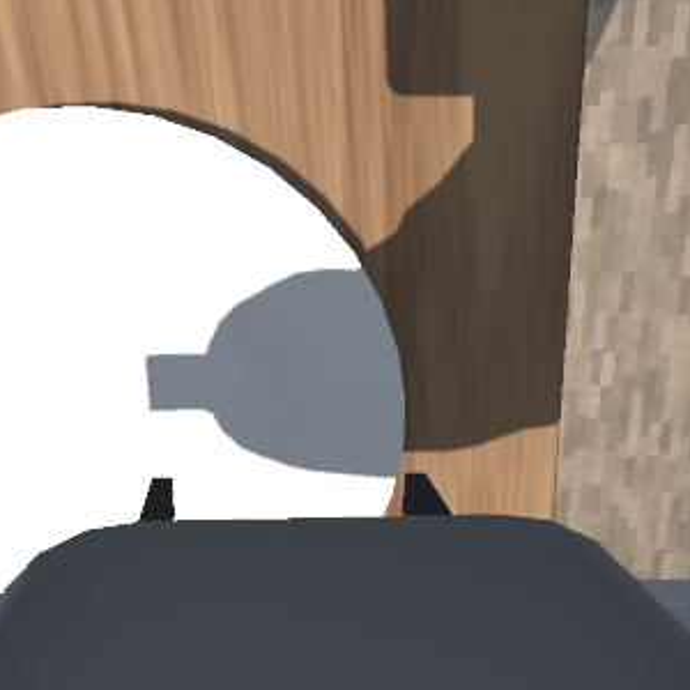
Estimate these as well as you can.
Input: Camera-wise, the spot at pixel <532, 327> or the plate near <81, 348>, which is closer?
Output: plate near <81, 348>
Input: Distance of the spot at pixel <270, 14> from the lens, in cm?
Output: 14.9
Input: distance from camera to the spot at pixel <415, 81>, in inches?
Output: 6.3
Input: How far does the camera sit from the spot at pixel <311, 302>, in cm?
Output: 15.9
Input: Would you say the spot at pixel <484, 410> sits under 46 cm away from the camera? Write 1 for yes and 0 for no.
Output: 1
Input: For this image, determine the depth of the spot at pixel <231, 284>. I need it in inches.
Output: 6.2
